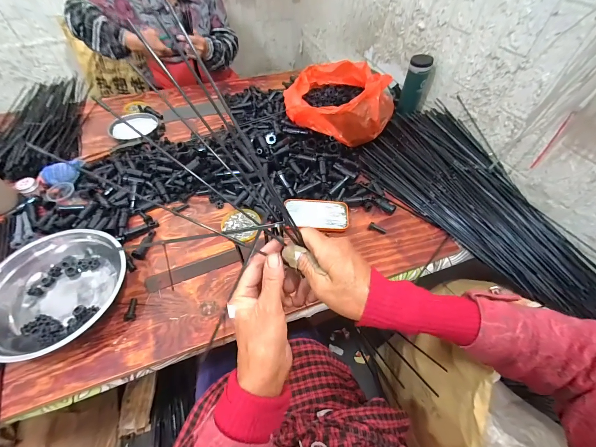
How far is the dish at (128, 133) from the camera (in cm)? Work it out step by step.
Endpoints: (109, 132), (159, 120)
Real size: about 15.6 cm
Apparent size = sqrt((159 - 109)^2 + (132 - 120)^2) = 51 px
Focal length: about 270 px
Depth = focal length * real size / apparent size = 270 * 15.6 / 51 = 82.6 cm
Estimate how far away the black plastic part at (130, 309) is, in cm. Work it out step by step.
Endpoints: (132, 298), (129, 321)
Real size: about 4.0 cm
Apparent size = sqrt((132 - 129)^2 + (321 - 298)^2) = 23 px
Depth = focal length * real size / apparent size = 270 * 4.0 / 23 = 47.0 cm
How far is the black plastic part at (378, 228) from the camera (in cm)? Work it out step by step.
Endpoints: (368, 225), (386, 231)
Real size: about 4.2 cm
Apparent size = sqrt((386 - 368)^2 + (231 - 225)^2) = 19 px
Depth = focal length * real size / apparent size = 270 * 4.2 / 19 = 59.7 cm
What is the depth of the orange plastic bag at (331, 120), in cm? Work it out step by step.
Endpoints: (284, 103), (394, 103)
Real size: about 29.9 cm
Apparent size = 394 - 284 = 110 px
Depth = focal length * real size / apparent size = 270 * 29.9 / 110 = 73.4 cm
